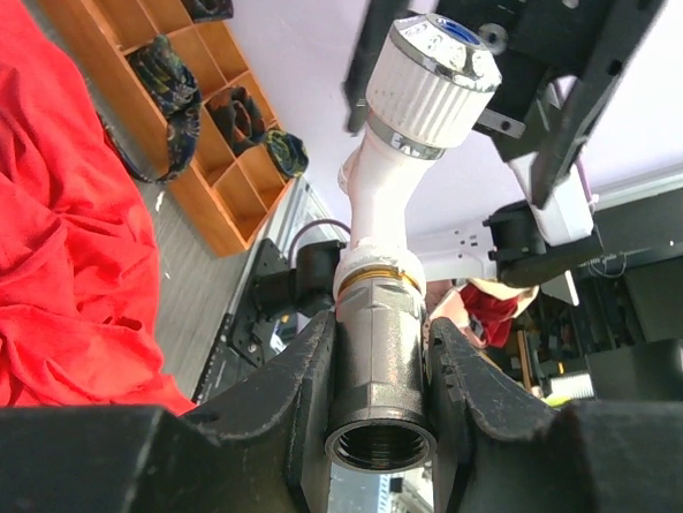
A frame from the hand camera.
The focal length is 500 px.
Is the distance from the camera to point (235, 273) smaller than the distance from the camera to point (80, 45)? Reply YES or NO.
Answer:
NO
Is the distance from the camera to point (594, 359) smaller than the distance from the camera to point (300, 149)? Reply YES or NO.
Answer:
NO
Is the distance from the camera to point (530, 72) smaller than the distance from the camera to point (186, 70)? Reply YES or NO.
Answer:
YES
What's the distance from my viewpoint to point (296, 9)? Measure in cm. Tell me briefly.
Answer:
It's 73.8 cm away.
